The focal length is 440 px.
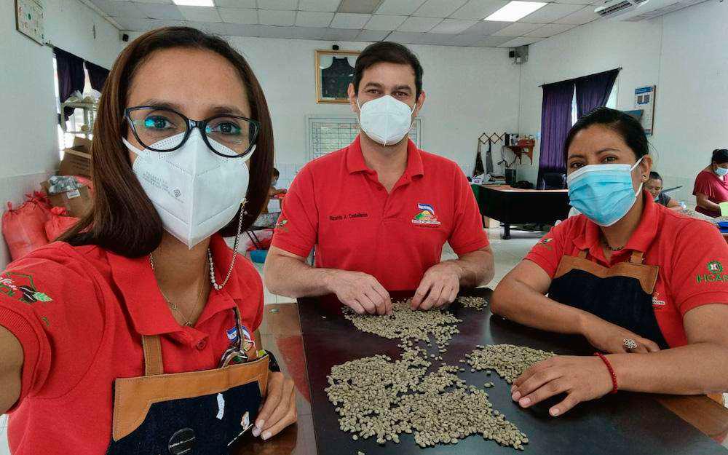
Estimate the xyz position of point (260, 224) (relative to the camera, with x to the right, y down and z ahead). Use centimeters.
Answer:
(-136, -4, 579)

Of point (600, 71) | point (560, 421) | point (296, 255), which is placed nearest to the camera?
point (560, 421)

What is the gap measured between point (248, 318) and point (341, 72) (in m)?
8.41

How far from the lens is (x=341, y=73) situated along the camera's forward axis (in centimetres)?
884

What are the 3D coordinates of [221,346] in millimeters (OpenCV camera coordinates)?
(-316, 265, 979)

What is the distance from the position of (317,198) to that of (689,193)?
614 cm

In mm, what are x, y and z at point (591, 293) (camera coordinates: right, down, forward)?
(765, 220, 1482)

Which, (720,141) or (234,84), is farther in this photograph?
(720,141)

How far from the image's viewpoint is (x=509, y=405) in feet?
3.01

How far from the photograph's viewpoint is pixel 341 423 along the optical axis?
845mm

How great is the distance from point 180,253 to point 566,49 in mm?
8965

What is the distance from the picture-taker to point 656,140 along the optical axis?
21.4 feet

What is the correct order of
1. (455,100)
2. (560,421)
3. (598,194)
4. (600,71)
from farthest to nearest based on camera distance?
(455,100) → (600,71) → (598,194) → (560,421)

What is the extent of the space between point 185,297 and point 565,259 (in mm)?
1299

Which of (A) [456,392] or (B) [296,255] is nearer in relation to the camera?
(A) [456,392]

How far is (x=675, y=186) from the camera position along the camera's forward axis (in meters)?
6.19

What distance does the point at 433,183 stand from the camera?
205 cm

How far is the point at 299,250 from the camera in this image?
193 cm

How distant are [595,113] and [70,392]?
1702 mm

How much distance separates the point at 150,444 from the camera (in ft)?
2.46

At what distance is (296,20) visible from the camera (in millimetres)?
7277

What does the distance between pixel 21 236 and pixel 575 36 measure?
868 centimetres

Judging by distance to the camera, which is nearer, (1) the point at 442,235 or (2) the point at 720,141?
(1) the point at 442,235
